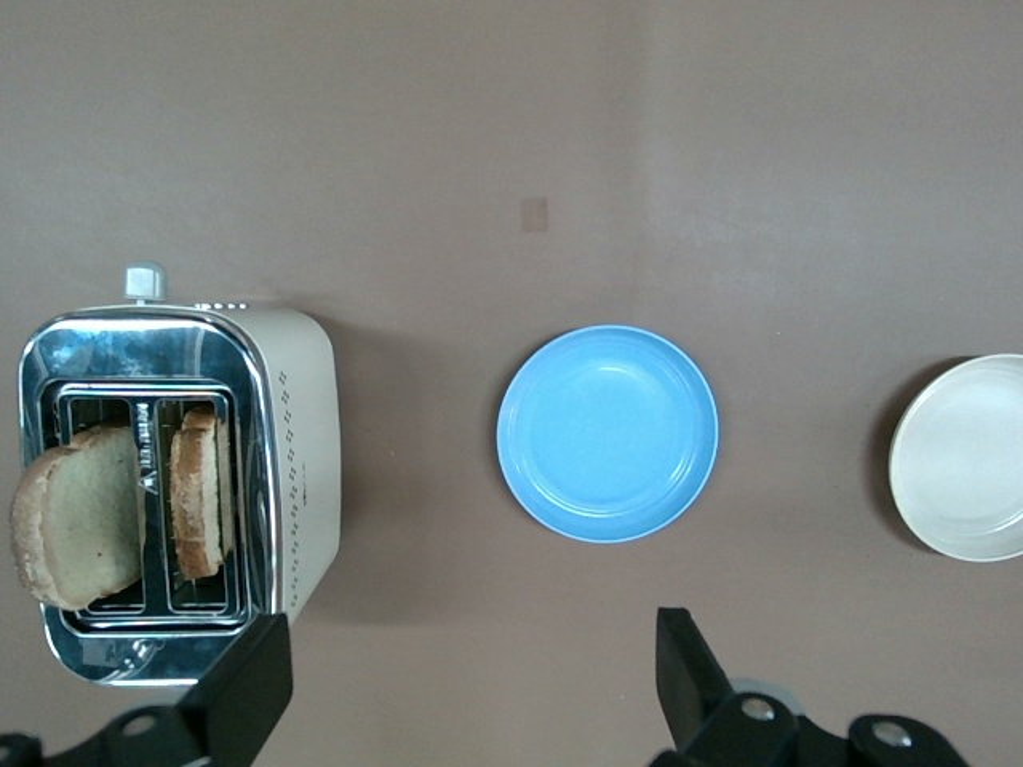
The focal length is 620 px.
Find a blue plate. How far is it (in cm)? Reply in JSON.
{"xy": [609, 414], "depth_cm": 56.6}
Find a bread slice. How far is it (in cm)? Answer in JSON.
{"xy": [75, 510], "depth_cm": 36.0}
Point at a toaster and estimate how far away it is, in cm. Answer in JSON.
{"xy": [147, 360], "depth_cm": 37.0}
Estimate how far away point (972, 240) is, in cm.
56.1
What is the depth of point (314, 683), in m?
0.599
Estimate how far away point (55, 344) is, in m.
0.369
